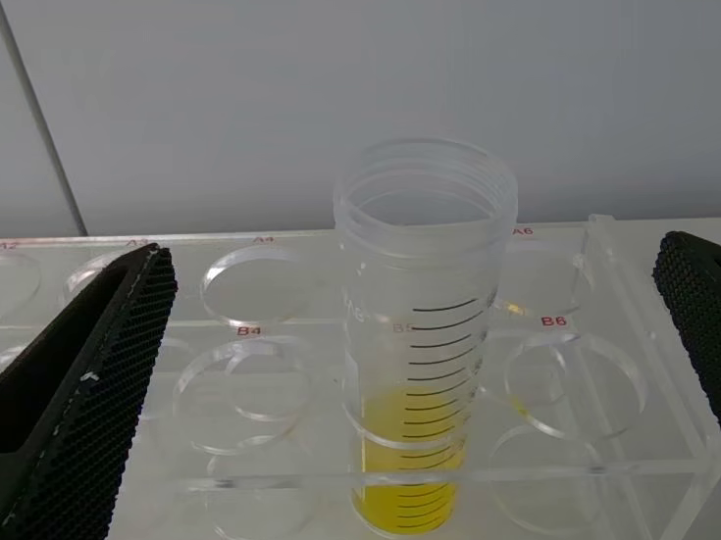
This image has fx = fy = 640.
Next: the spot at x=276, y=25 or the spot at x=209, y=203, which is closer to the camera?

The spot at x=276, y=25

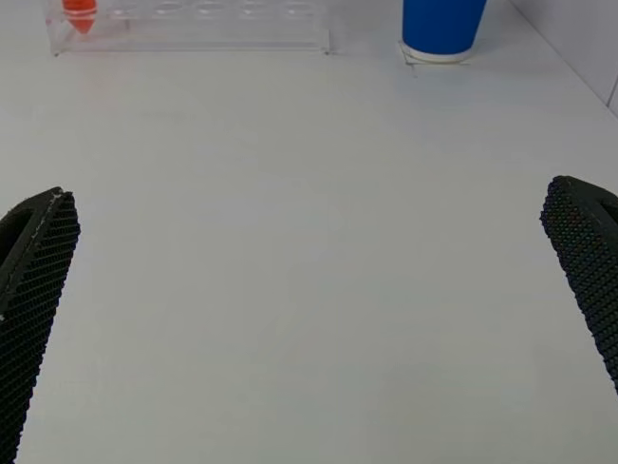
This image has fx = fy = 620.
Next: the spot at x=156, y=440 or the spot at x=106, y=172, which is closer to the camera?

The spot at x=156, y=440

